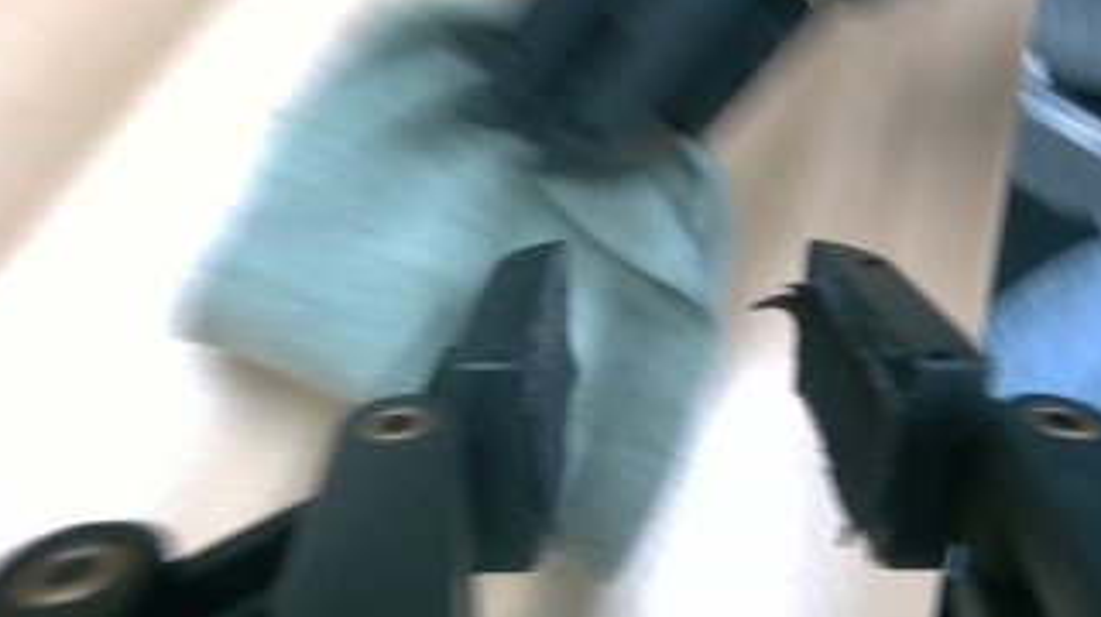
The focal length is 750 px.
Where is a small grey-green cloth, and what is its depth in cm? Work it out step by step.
Location: (399, 193)
Endpoints: (276, 126), (706, 376)
Apparent size = √((706 − 276)² + (376 − 126)²) = 497 px
Actual size ≈ 9.7 cm
Distance = focal length × actual size ÷ apparent size = 750 × 9.7 ÷ 497 = 14.6 cm
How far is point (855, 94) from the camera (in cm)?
19.7
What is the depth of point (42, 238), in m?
0.131
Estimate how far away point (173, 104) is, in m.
0.147
